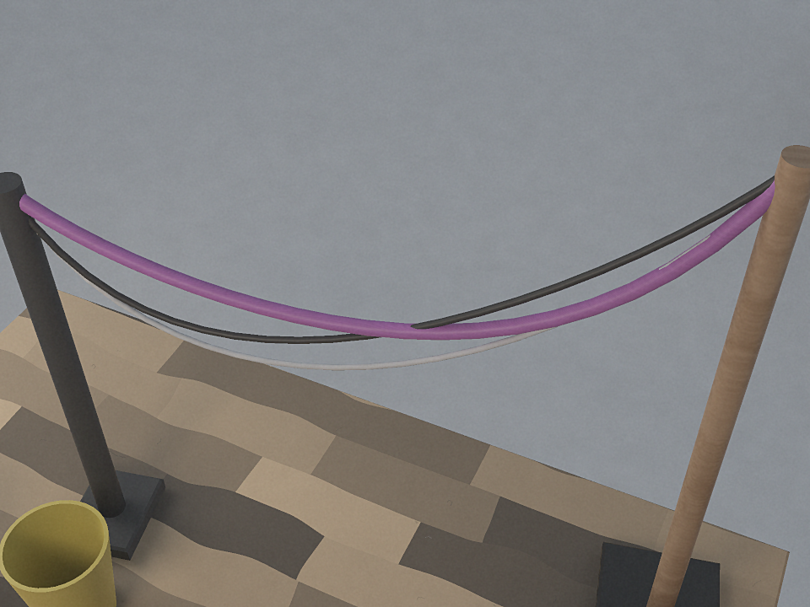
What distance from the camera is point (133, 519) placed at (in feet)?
2.643

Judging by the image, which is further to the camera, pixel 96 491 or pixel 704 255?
pixel 96 491

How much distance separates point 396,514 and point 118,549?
215mm

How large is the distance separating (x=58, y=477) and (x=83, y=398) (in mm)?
170

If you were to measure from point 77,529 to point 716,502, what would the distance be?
1268 millimetres

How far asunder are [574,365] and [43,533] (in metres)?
1.367

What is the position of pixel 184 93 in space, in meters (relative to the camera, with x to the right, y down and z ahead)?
(-0.574, -0.547, 2.688)

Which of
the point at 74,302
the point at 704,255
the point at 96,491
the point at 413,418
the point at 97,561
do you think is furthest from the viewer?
the point at 74,302

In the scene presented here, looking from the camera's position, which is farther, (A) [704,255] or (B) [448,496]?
(B) [448,496]

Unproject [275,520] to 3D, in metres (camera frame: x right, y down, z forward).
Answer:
(-0.103, 0.173, 0.822)

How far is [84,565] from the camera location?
2.528 ft

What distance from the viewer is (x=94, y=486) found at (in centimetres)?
77.9

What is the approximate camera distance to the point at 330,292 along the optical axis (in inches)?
83.88

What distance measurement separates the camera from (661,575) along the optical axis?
702 mm

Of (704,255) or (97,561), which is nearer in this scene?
(704,255)

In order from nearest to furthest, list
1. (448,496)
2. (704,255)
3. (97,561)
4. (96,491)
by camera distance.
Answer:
(704,255) → (97,561) → (96,491) → (448,496)

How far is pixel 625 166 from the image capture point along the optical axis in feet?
8.020

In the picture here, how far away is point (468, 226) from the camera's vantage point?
7.494 ft

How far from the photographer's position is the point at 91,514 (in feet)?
2.396

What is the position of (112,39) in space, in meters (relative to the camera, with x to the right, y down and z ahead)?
(-0.818, -0.741, 2.894)

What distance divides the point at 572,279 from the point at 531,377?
1.423 metres

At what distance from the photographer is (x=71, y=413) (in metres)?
0.721

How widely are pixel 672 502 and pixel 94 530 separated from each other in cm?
122.4
